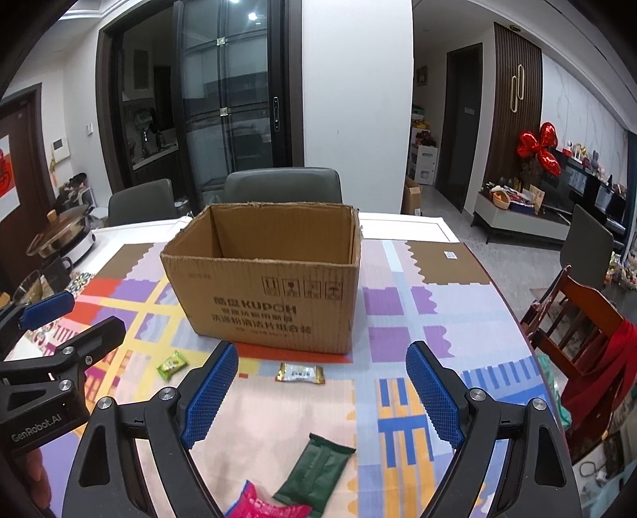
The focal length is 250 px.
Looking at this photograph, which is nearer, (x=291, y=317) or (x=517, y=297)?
(x=291, y=317)

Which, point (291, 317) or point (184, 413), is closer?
point (184, 413)

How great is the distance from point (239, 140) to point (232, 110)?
0.205 meters

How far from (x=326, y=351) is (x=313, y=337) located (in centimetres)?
3.5

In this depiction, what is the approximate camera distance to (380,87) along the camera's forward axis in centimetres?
100.8

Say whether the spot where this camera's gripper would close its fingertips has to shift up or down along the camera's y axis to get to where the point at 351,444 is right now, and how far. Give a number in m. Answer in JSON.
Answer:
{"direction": "down", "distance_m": 0.153}

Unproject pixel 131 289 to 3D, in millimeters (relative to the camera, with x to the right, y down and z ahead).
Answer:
(-425, 34, 423)

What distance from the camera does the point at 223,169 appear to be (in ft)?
4.785

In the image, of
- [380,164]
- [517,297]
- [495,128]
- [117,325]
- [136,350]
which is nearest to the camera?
[117,325]

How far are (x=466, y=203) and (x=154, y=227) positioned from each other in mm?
2885

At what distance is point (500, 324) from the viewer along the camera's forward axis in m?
0.343

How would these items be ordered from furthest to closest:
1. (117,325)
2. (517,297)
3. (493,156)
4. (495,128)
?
1. (493,156)
2. (495,128)
3. (517,297)
4. (117,325)

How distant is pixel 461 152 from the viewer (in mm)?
2450

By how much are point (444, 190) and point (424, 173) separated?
392mm

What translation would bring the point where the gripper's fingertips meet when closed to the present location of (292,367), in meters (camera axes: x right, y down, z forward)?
(-0.039, 0.083, 0.170)

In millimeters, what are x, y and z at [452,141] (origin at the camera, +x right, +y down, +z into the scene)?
(1800, -1841, 2686)

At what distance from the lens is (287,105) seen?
1.154 metres

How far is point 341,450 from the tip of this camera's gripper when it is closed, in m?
0.172

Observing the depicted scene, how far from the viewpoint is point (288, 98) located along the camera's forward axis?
1.101m

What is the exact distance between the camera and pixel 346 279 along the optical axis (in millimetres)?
234

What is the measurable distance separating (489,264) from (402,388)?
77.37 inches

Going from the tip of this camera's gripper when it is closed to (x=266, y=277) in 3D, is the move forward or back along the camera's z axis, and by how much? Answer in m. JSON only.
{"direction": "forward", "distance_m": 0.113}

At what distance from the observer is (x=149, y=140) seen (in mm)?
2149

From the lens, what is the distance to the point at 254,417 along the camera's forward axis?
25.0 centimetres

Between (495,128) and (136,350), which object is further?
(495,128)

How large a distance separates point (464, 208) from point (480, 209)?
1.380 ft

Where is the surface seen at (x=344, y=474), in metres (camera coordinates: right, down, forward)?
(0.024, 0.213, 0.196)
